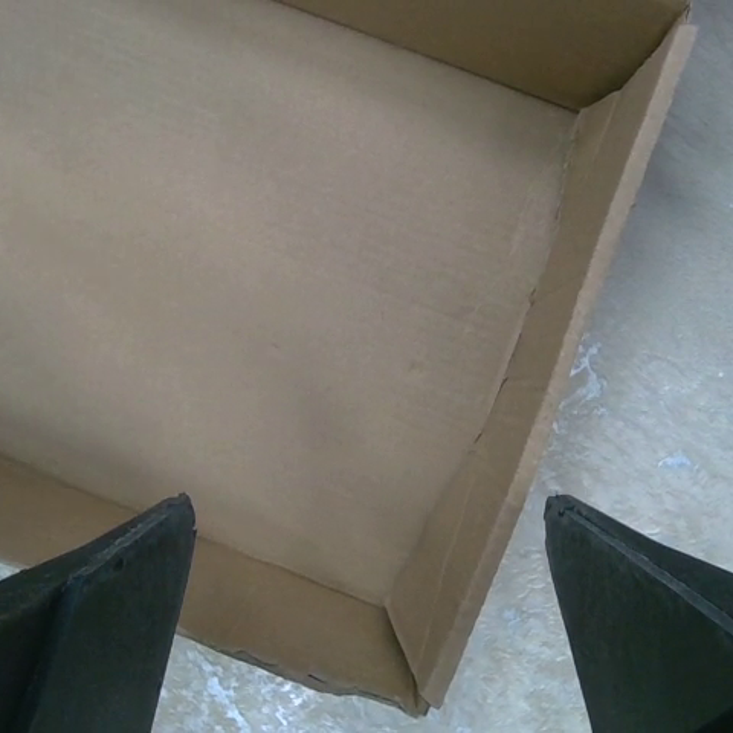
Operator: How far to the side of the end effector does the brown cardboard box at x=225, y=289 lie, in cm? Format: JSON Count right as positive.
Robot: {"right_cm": -4.9}
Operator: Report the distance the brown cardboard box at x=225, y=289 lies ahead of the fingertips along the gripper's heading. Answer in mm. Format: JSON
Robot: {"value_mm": 90}
